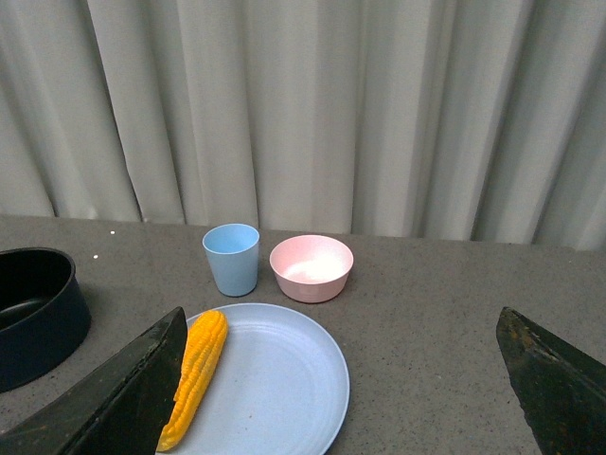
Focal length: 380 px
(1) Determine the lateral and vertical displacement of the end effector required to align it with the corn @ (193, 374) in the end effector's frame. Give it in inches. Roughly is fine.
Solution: Move the gripper 5 in to the left and 9 in down.
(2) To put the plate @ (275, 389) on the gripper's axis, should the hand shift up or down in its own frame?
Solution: Move the gripper down.
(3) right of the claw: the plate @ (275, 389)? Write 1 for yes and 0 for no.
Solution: 0
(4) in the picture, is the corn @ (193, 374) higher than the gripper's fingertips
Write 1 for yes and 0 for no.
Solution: 0.
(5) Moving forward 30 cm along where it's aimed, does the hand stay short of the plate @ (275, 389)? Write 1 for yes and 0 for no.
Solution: 0
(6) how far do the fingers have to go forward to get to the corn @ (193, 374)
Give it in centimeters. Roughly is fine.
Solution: 17 cm or so.
